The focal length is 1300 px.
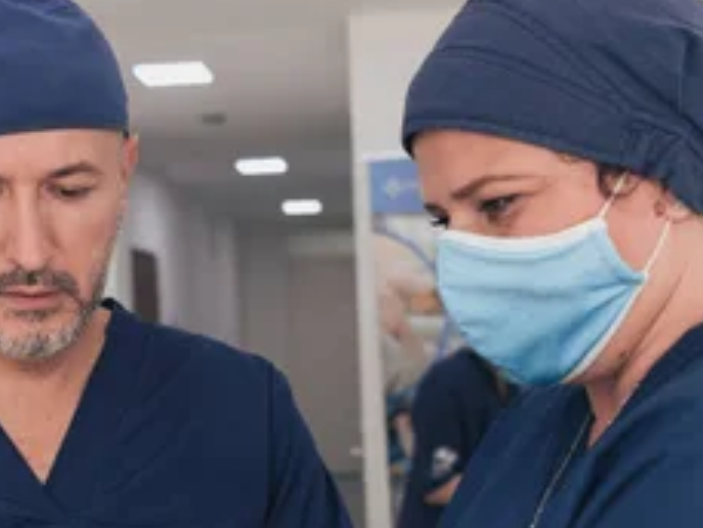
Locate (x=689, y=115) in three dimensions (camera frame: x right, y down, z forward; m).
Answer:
(0.20, -0.09, 0.78)

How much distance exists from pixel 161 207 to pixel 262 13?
4.93m

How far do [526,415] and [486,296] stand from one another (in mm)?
204

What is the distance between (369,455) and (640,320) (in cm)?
464

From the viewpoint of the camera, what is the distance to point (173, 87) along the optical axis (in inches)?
267

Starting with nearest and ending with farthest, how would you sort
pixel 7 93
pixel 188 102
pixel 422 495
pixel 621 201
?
1. pixel 621 201
2. pixel 7 93
3. pixel 422 495
4. pixel 188 102

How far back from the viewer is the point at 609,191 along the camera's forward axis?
803 millimetres

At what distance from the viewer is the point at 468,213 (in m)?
0.85

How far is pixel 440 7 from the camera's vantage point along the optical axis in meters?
5.52

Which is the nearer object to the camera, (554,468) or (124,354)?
(554,468)

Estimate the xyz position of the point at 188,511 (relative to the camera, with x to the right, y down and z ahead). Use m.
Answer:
(-0.15, 0.23, 1.22)

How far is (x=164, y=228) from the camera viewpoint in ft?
33.5

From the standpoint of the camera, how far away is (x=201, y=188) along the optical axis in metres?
10.8

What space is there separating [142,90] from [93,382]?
5736 mm

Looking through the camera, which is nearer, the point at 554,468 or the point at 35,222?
the point at 554,468

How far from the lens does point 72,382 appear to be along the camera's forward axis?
4.14 feet

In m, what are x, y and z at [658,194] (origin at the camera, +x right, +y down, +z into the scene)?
(0.19, -0.04, 0.81)

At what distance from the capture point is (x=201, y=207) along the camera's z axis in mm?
11949

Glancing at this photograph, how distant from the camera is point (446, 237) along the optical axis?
886 mm

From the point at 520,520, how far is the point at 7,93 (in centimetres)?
59

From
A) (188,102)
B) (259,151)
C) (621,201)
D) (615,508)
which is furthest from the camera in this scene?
(259,151)

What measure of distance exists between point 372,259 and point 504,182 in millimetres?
4584
